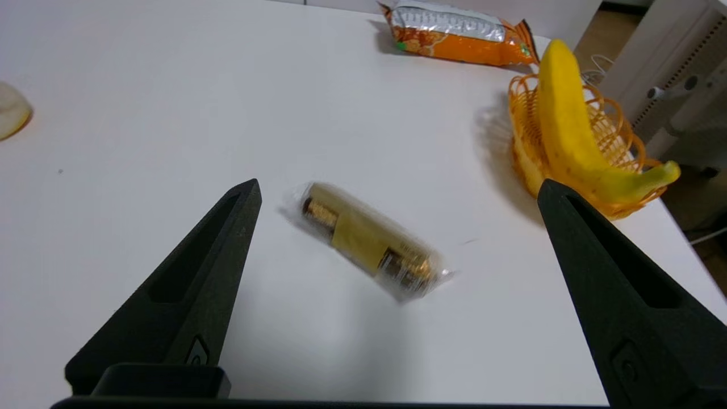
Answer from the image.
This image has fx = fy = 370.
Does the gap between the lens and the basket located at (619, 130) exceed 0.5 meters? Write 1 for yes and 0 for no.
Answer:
0
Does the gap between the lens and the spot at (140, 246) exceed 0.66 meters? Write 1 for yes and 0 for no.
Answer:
0
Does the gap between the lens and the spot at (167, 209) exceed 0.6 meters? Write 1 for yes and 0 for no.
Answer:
0
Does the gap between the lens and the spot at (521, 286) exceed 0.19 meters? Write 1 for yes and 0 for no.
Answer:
1
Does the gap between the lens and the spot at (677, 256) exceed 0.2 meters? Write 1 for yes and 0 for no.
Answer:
1
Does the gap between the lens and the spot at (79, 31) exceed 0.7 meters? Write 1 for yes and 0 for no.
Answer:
0
